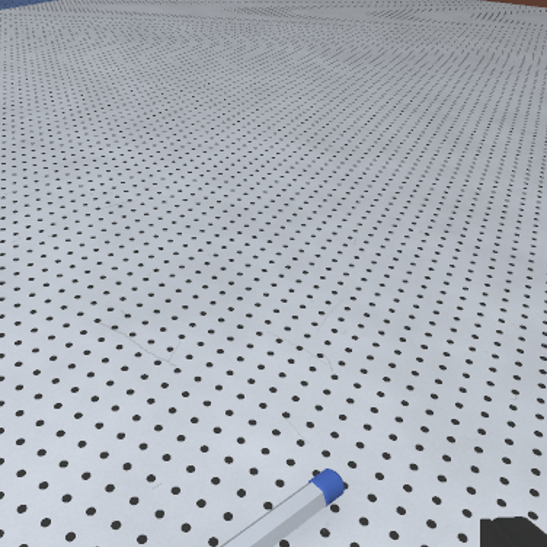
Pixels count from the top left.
Camera distance of the surface at (517, 249)?
roughly 313 mm
Find the distance between the surface at (163, 319) and the camera.
roughly 236 mm
I'm checking: the surface at (98, 85) further than 900 mm from the camera? True or false?
false
Check: the surface at (205, 131) nearer than 1000 mm to camera? True or false?
true
What's the range from the camera to the surface at (175, 486)?
roughly 170 mm
The surface at (392, 352) further away than the surface at (544, 234)? True or false?
false
Any idea how far the surface at (98, 85) is from the surface at (205, 131)?
roughly 149 mm
